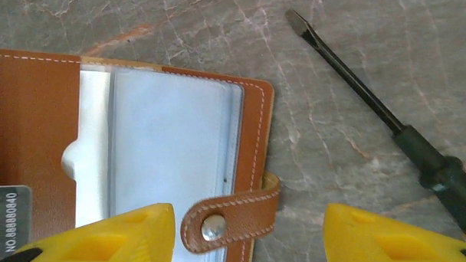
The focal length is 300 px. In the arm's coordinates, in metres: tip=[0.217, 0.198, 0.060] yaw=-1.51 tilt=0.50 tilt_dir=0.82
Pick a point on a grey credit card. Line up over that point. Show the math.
Grey credit card: pixel (16, 198)
Where the gripper would land: (281, 178)
Offset right in the picture ≈ -0.088 m
Offset up in the picture ≈ -0.001 m
Picture right, in the arm's axes = (cos(yaw), sin(yaw)) = (cos(-1.51), sin(-1.51)) = (0.061, -0.998)
Picture up, in the arm's axes = (-sin(yaw), cos(yaw)) = (0.998, 0.061)
Move = offset right * picture right + offset up * picture up = -0.088 * (0.061, -0.998) + (-0.001) * (0.998, 0.061) = (-0.006, 0.088) m
Goal = tip + move = (0.217, 0.198) + (-0.006, 0.088) = (0.211, 0.286) m
Length of the move = sqrt((-0.006)^2 + 0.088^2) = 0.088 m
Lined up before the move (within 0.02 m)? 0.088 >= 0.02, so no
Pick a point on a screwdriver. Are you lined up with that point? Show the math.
Screwdriver: pixel (461, 194)
Where the gripper would land: (281, 178)
Offset right in the picture ≈ 0.064 m
Offset up in the picture ≈ 0.004 m
Picture right, in the arm's axes = (cos(yaw), sin(yaw)) = (cos(-1.51), sin(-1.51)) = (0.061, -0.998)
Picture up, in the arm's axes = (-sin(yaw), cos(yaw)) = (0.998, 0.061)
Move = offset right * picture right + offset up * picture up = 0.064 * (0.061, -0.998) + 0.004 * (0.998, 0.061) = (0.008, -0.064) m
Goal = tip + move = (0.217, 0.198) + (0.008, -0.064) = (0.225, 0.134) m
Length of the move = sqrt(0.008^2 + (-0.064)^2) = 0.064 m
Lined up (within 0.02 m)? 0.064 >= 0.02, so no
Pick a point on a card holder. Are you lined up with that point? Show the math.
Card holder: pixel (41, 84)
Where the gripper would land: (281, 178)
Offset right in the picture ≈ -0.115 m
Offset up in the picture ≈ 0.040 m
Picture right, in the arm's axes = (cos(yaw), sin(yaw)) = (cos(-1.51), sin(-1.51)) = (0.061, -0.998)
Picture up, in the arm's axes = (-sin(yaw), cos(yaw)) = (0.998, 0.061)
Move = offset right * picture right + offset up * picture up = -0.115 * (0.061, -0.998) + 0.040 * (0.998, 0.061) = (0.033, 0.117) m
Goal = tip + move = (0.217, 0.198) + (0.033, 0.117) = (0.250, 0.315) m
Length of the move = sqrt(0.033^2 + 0.117^2) = 0.122 m
Lined up (within 0.02 m)? 0.122 >= 0.02, so no
